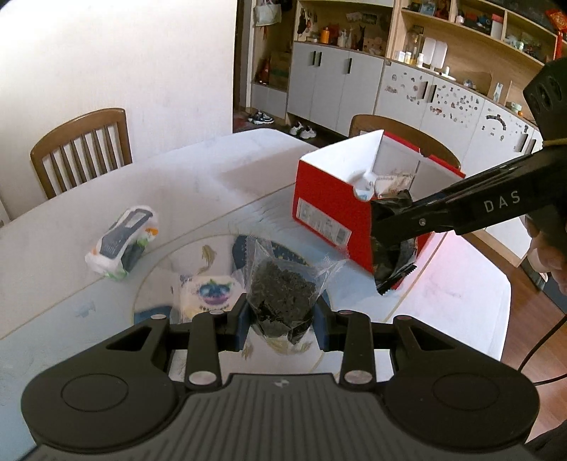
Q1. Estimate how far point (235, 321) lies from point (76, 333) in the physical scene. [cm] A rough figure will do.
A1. Around 29 cm

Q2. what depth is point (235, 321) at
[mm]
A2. Around 102 mm

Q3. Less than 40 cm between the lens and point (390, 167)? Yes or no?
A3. No

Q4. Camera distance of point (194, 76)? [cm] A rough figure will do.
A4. Around 98 cm

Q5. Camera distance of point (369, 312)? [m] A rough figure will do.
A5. Around 0.32 m

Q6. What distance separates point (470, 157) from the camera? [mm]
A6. Around 1437 mm

